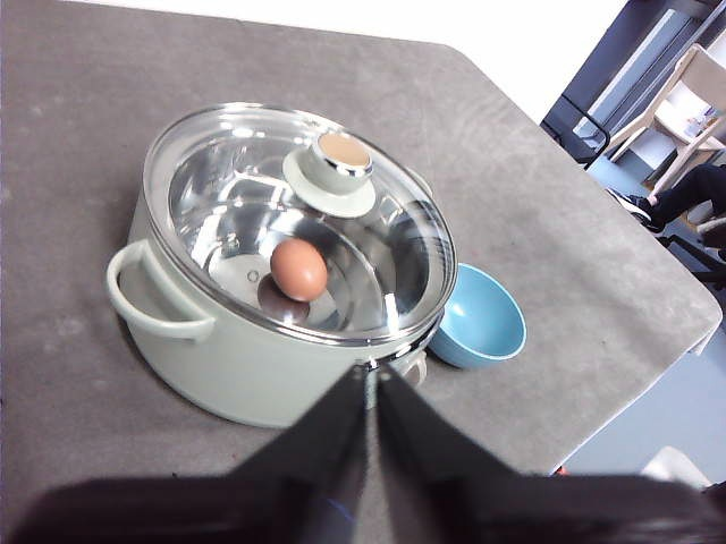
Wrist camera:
1. Moving sideways at a steady speed, the lid would exit the picture quickest by heading which way, right or left?
left
2. Which way must the camera pan, left or right, for the lid to arrive at the middle of the frame?
left
3. If this picture were rotated 90 degrees clockwise, which of the lid or the egg located at [298, 269] would be further left?
the egg
